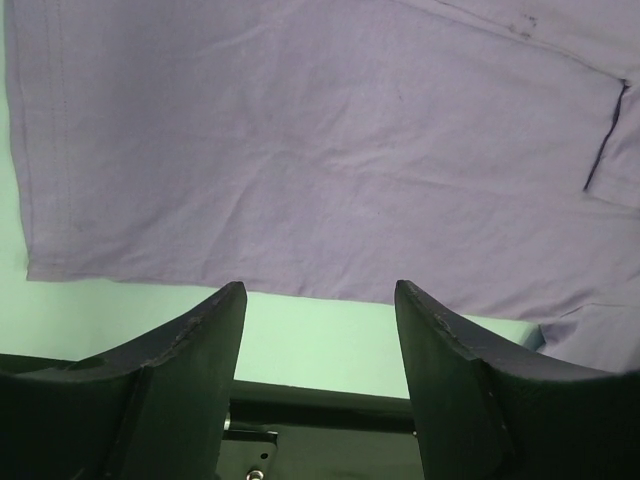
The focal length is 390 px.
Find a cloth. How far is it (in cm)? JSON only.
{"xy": [327, 149], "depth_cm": 26.9}
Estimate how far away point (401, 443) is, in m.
0.369
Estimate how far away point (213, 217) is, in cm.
26.6
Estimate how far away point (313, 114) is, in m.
0.260
